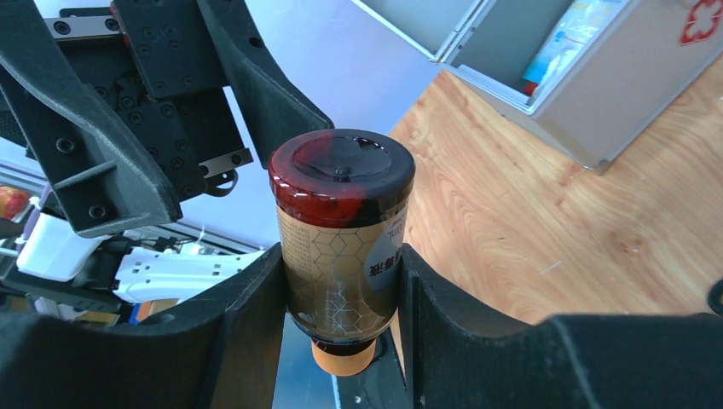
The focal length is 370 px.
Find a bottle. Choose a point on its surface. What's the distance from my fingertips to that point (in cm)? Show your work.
Where the fingertips would meet: at (343, 250), depth ≈ 14.9 cm
Bottle: at (339, 169), depth ≈ 10.6 cm
Forward = object depth − fingertip depth = 10.6 − 14.9 = -4.3 cm
Right of the fingertips ≈ 0.1 cm
Down from the fingertips ≈ -2.9 cm
Distance = √(forward² + right² + down²) = √((-4.3)² + 0.1² + (-2.9)²) = 5.2 cm
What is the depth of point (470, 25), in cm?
38.0
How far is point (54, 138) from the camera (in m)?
0.146
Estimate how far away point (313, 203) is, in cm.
9.7
